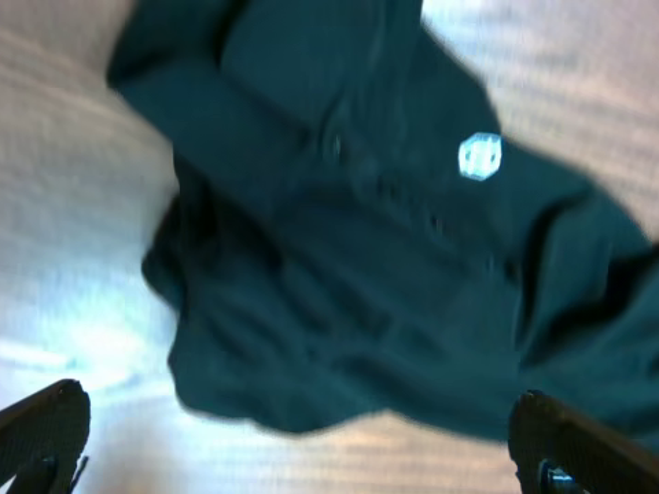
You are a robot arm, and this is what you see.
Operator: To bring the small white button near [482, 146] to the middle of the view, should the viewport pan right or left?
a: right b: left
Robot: a
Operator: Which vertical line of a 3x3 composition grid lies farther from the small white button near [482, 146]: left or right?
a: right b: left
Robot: b
